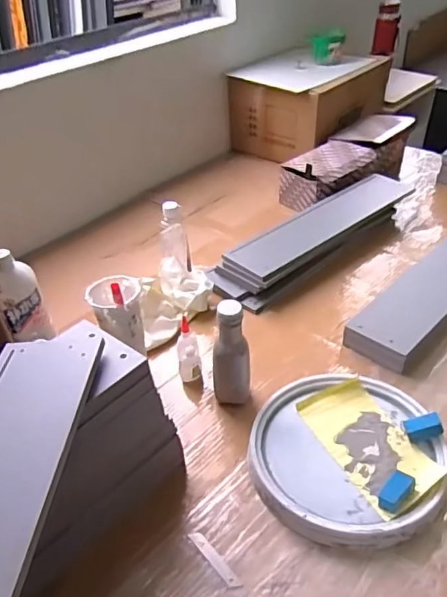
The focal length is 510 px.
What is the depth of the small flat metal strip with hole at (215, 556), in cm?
68.9
